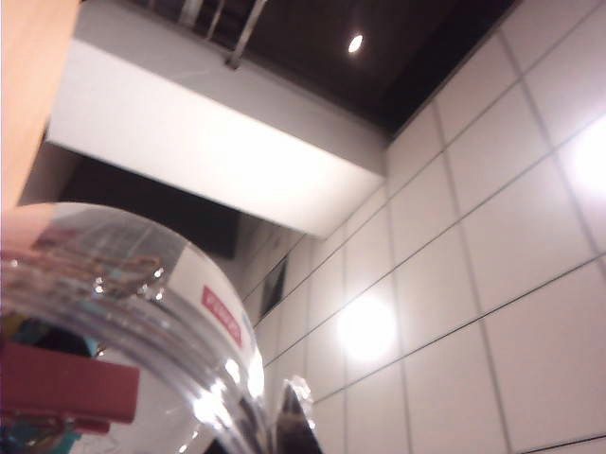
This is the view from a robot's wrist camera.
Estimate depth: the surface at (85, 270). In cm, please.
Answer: 8
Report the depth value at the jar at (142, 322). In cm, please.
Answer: 8
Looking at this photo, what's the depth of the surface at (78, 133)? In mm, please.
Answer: 3052
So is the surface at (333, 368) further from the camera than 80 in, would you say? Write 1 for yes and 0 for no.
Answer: 1
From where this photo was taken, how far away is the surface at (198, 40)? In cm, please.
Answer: 306
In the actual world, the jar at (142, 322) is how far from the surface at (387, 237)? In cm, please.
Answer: 295
